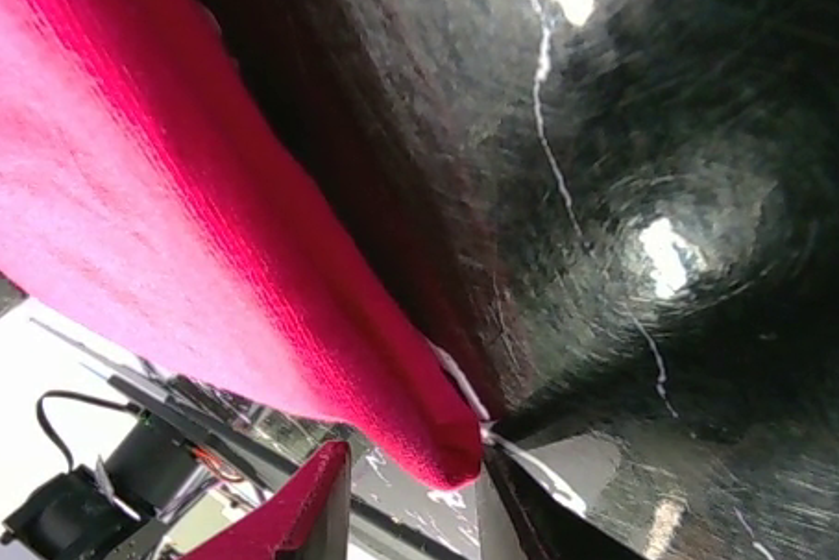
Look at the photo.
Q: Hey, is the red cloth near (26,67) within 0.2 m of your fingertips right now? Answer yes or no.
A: yes
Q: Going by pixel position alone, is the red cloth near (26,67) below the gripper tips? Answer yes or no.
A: no
